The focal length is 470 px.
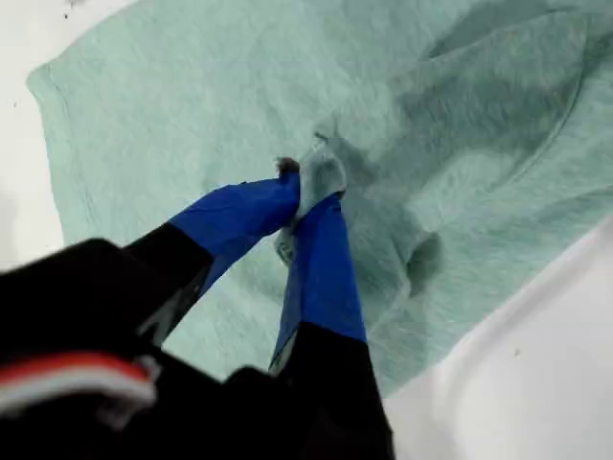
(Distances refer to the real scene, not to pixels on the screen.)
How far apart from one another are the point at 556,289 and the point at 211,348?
19.4cm

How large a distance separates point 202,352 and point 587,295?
214 millimetres

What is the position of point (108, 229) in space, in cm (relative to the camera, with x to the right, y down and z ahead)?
(-13.6, 0.0, 32.9)

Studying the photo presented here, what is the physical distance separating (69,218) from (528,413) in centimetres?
32.0

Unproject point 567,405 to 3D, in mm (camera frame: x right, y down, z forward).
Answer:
(128, 86, 231)

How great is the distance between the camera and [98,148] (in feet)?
1.077

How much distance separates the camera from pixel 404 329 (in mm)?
230

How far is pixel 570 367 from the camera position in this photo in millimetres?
228

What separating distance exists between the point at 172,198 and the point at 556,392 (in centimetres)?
23.8

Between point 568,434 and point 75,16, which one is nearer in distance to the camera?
point 568,434

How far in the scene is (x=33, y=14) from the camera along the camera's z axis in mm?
344

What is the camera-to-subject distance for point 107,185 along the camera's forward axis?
1.074 ft

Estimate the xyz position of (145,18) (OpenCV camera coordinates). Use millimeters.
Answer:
(-99, -132, 296)

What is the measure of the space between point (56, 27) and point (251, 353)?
0.266m

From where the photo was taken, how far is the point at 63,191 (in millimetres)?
346

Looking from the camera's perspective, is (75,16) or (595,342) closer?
(595,342)

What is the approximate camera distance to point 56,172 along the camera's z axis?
0.347 m

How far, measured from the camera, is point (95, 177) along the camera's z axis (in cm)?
33.2

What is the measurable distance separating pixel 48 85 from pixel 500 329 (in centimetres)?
34.0

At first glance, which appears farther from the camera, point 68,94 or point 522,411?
point 68,94

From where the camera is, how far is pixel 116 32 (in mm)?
308
